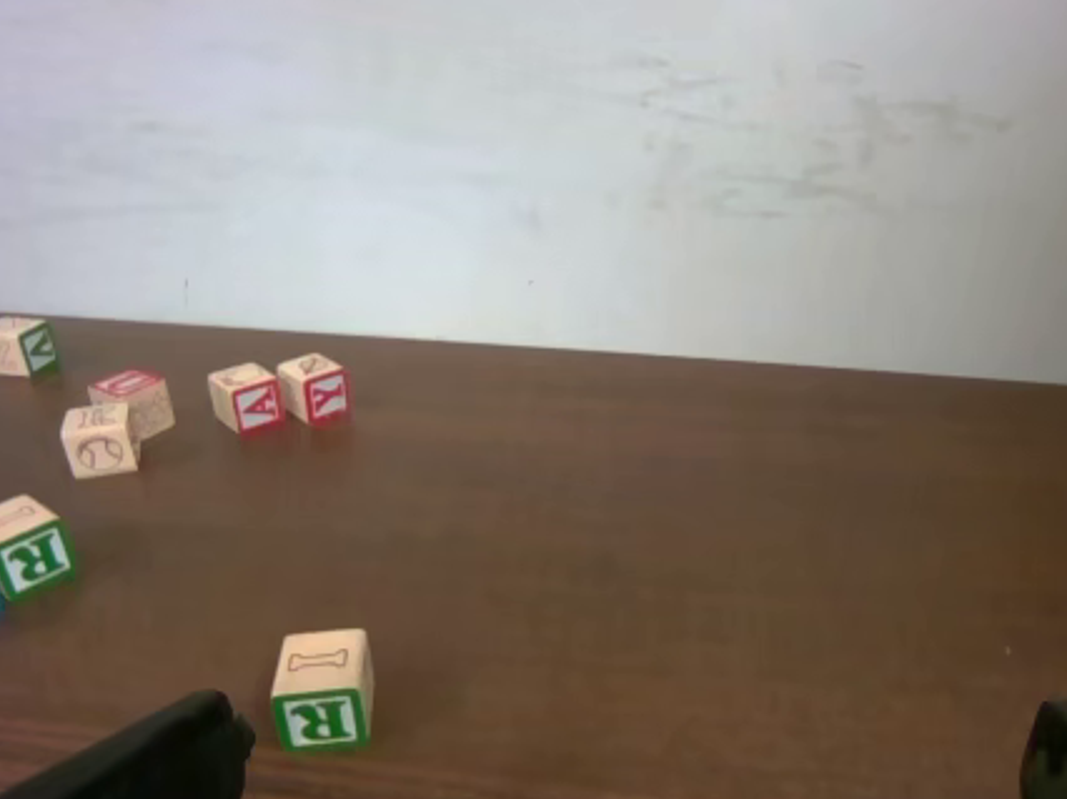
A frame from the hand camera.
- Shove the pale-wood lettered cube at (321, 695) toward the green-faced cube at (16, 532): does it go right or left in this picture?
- Left
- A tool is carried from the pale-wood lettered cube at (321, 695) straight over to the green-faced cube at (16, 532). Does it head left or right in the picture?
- Left
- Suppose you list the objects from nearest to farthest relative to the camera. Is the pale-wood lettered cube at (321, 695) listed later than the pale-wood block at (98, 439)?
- No
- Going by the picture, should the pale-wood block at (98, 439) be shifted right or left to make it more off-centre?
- Left
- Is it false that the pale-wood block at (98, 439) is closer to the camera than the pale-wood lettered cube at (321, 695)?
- Yes
